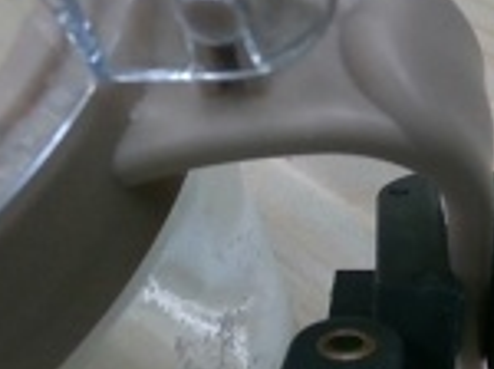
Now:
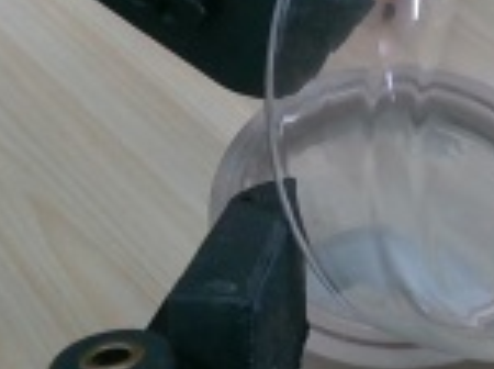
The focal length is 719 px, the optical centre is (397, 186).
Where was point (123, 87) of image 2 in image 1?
out of view
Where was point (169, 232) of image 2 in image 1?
out of view
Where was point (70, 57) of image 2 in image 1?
out of view
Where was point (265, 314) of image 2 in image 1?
on the gripper
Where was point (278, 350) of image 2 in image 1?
on the gripper
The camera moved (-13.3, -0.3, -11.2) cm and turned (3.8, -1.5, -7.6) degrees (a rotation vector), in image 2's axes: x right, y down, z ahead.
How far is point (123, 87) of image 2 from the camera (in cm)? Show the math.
Match in image 1: out of view, so can't triangulate
Depth: about 29.6 cm
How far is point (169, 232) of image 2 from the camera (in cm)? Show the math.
Match in image 1: out of view, so can't triangulate
Depth: about 25.4 cm
